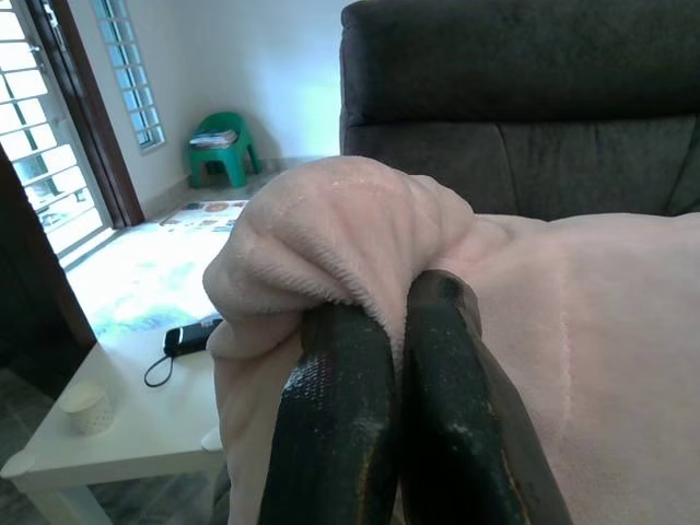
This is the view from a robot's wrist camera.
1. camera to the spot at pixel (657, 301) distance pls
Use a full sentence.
The range from the camera to the spot at pixel (657, 301) is 10.6 centimeters.
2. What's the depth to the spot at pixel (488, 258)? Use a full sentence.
From where the picture was taken, the spot at pixel (488, 258) is about 11.7 centimeters away.
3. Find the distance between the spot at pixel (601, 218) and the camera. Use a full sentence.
Along the camera's viewing axis, the spot at pixel (601, 218) is 13.8 centimeters out.
